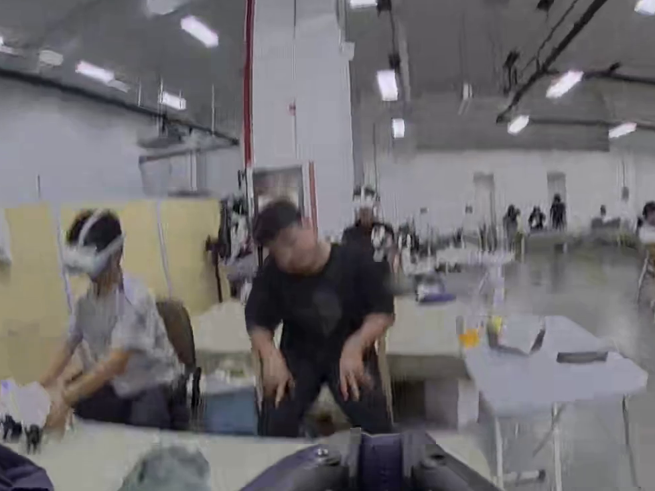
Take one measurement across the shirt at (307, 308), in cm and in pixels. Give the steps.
Physical span ~ 57.7 cm
Edge pixels: (246, 320), (390, 292)
Apparent span = sqrt((390 - 246)**2 + (320 - 292)**2) = 147 px
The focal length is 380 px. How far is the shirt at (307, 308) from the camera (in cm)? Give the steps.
Distance from the camera = focal length * physical span / apparent span = 380 * 57.7 / 147 = 149.2 cm
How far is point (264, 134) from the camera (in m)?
3.895
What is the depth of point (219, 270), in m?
3.433
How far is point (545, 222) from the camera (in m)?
8.755
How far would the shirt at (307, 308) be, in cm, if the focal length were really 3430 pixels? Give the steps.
Distance from the camera = focal length * physical span / apparent span = 3430 * 57.7 / 147 = 1346.3 cm
